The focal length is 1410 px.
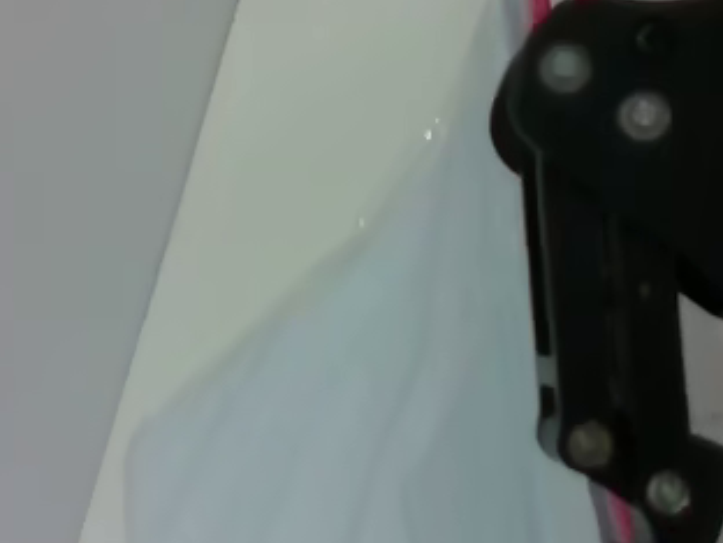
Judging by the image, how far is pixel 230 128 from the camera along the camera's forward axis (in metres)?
0.579

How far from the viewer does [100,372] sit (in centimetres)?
51.2

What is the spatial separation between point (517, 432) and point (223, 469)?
0.420ft

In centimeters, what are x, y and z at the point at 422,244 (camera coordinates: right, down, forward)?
(1.8, -0.8, 41.6)

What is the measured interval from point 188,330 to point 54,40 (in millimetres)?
122

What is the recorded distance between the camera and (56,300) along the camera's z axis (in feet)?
1.641

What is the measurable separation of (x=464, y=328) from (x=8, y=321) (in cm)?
18.0

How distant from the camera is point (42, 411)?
48.4 centimetres

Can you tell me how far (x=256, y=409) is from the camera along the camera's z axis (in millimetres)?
438

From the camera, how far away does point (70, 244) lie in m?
0.512

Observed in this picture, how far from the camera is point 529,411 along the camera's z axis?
0.338 metres

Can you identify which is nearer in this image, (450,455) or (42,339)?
(450,455)

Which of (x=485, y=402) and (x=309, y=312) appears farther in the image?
(x=309, y=312)

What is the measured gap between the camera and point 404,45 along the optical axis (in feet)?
1.633

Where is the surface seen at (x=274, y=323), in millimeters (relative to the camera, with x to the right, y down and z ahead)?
(-28, 17, 460)

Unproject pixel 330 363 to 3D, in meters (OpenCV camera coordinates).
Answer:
(-0.009, 0.027, 0.420)

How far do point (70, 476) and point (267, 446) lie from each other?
102 millimetres

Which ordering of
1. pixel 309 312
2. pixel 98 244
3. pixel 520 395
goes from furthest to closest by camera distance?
pixel 98 244 → pixel 309 312 → pixel 520 395

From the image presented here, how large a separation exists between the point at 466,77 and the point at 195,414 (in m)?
0.142

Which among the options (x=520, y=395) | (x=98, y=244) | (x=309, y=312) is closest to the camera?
(x=520, y=395)

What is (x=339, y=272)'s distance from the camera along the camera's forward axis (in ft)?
1.463

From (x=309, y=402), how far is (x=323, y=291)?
4.5 centimetres

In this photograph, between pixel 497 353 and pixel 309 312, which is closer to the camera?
pixel 497 353
